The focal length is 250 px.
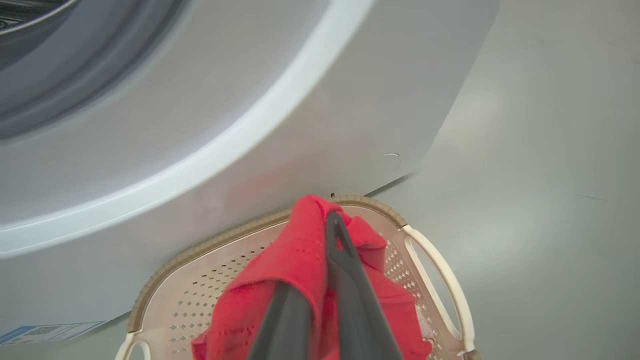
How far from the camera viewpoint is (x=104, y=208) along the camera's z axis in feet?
0.665

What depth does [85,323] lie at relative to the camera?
10.57 inches

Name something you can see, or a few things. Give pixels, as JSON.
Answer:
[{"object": "blue sticker", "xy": [45, 332]}]
